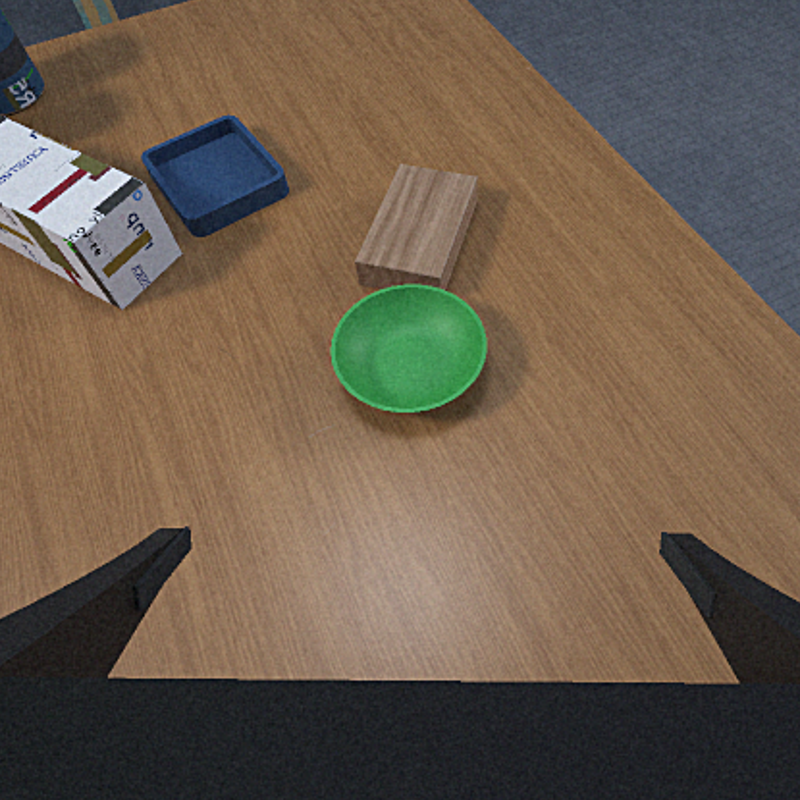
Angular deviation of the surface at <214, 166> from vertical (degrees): 90
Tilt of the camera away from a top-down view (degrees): 31
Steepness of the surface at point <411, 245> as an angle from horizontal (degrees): 0
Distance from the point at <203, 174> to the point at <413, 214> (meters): 0.210
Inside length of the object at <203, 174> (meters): 0.097
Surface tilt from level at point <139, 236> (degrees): 90
